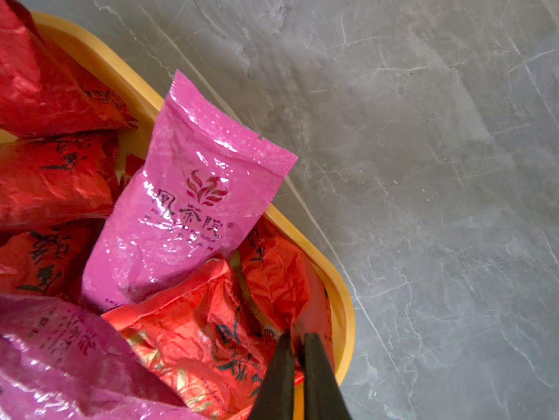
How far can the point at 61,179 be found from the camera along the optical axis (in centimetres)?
11.8

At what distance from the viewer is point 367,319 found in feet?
0.654

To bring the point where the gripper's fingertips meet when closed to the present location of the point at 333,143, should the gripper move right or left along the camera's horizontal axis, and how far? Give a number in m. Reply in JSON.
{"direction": "right", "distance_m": 0.040}

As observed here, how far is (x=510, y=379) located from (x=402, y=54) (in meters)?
0.314

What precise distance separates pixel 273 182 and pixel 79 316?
4.26 inches

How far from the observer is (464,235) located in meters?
0.212

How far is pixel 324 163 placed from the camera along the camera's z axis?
0.197m

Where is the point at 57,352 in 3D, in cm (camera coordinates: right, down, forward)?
(-9.2, 5.5, 10.4)

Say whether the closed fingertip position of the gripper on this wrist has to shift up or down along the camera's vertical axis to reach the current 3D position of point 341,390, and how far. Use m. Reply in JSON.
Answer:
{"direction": "down", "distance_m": 0.092}

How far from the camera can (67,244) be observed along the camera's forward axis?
14.3 centimetres

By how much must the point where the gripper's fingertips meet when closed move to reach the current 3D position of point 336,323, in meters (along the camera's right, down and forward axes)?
(0.026, 0.010, 0.040)

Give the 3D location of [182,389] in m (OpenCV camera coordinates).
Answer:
(-0.042, 0.072, 0.105)

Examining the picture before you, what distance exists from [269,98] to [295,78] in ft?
0.090

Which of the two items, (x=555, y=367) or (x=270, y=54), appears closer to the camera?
(x=270, y=54)

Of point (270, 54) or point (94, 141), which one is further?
point (270, 54)

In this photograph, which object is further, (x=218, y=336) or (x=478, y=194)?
(x=478, y=194)

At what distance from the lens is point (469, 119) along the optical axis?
0.215m

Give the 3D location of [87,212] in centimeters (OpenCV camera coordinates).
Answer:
(-9.4, 0.1, 12.2)

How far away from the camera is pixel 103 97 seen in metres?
0.138

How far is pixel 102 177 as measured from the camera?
0.128m

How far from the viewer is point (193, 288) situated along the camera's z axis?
0.105 meters

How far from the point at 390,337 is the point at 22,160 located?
0.267 meters

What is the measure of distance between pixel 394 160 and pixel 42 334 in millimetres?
242

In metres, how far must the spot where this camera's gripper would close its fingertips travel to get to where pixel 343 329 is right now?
0.049

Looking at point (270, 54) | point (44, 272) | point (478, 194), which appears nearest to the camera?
point (44, 272)

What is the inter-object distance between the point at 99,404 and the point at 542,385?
378 millimetres

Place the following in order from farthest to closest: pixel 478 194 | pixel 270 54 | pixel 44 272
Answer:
pixel 478 194 > pixel 270 54 > pixel 44 272
